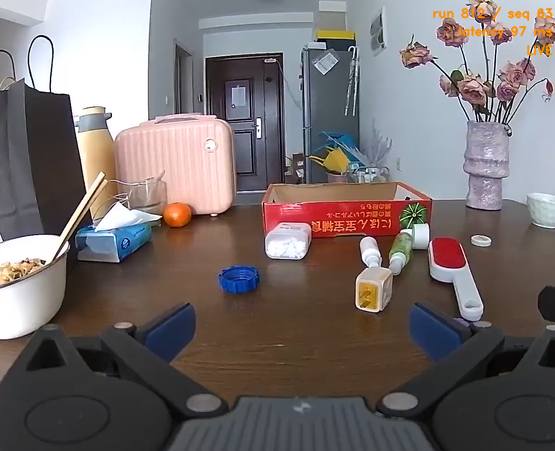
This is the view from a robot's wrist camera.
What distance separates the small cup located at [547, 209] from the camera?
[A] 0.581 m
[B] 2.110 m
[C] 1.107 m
[A]
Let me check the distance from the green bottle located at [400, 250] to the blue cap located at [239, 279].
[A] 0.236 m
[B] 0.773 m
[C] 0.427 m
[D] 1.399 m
[A]
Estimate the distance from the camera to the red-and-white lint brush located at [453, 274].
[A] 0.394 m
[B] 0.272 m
[A]
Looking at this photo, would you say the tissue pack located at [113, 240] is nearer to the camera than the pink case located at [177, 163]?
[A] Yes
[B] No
[A]
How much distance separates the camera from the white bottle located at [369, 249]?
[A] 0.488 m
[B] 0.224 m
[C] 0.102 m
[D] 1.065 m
[A]
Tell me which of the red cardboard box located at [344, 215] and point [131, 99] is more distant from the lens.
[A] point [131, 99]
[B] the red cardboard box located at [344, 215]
[A]
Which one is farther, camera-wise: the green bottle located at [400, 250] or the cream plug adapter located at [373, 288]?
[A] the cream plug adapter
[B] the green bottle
[B]
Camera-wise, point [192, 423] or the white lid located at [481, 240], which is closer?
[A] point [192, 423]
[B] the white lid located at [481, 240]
[A]
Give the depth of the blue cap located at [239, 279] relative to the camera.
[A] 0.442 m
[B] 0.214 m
[A]
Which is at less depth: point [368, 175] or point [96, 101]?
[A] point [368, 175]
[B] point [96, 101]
[A]
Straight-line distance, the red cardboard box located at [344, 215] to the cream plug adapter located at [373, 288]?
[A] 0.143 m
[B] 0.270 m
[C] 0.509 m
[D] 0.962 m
[B]
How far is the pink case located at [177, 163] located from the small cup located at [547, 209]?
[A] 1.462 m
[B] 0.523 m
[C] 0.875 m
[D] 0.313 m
[C]
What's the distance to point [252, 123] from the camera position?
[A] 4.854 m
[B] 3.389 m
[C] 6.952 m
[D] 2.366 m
[A]
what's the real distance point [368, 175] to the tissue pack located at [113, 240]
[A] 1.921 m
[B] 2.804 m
[A]
